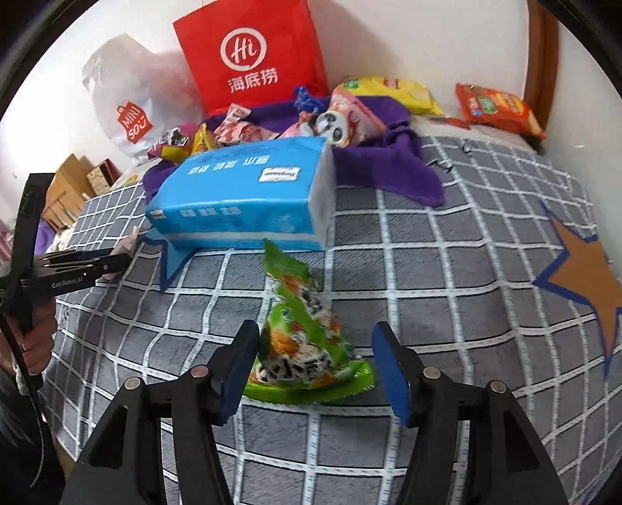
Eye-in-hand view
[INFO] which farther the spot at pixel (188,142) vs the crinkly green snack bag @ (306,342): the spot at pixel (188,142)
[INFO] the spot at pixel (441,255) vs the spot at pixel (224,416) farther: the spot at pixel (441,255)
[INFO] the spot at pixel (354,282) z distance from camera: 0.160 m
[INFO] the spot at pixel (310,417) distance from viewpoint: 0.109 m
